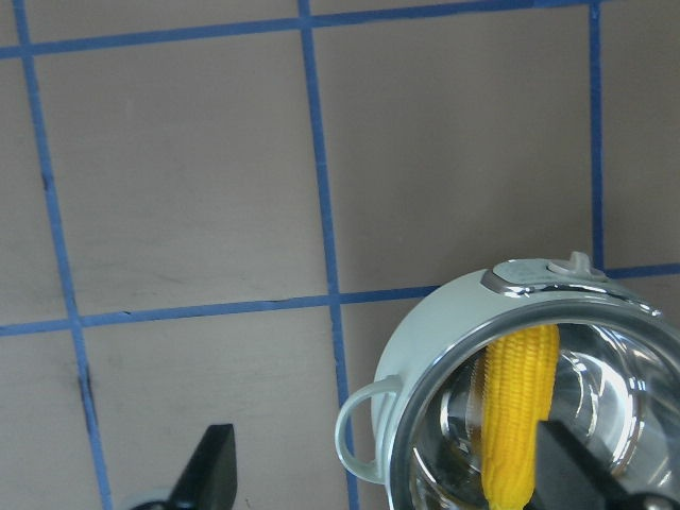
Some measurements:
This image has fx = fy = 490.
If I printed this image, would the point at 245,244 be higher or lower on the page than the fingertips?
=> higher
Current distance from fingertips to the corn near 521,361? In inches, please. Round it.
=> 9 in
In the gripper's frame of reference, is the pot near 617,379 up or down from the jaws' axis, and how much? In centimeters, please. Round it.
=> 7 cm down
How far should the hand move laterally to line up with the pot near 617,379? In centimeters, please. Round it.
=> 21 cm to the right
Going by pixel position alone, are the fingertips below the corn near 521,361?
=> yes
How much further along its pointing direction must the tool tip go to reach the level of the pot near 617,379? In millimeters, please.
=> 225 mm
